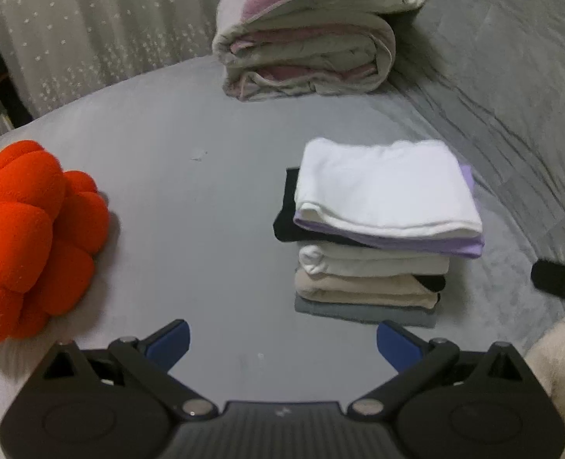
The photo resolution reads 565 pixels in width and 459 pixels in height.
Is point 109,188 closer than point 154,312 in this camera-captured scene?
No

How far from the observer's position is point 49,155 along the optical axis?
31.8cm

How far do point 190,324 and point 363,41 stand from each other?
788mm

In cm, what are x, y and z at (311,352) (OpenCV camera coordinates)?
(3.8, 15.7, 34.6)

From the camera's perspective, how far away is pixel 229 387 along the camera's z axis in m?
0.32

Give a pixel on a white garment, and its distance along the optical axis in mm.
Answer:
[387, 197], 274 mm

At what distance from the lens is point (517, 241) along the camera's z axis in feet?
1.33

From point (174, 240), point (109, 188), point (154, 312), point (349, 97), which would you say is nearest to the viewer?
point (154, 312)

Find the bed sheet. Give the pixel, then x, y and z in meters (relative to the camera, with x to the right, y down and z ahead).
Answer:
(192, 220), at (-0.156, -0.016, 0.490)

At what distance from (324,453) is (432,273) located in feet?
1.01

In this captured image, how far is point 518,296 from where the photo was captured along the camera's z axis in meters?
0.35

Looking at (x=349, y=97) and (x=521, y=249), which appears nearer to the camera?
(x=521, y=249)

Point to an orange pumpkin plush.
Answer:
(25, 244)

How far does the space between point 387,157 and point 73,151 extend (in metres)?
0.86

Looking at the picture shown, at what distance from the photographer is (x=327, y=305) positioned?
0.38 meters

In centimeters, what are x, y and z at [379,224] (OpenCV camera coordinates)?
(8.9, -0.5, 25.5)

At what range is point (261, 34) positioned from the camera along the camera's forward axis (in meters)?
0.61

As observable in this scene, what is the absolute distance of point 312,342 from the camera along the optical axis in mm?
354

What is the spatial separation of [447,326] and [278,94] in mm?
685

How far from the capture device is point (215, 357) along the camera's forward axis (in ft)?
1.13
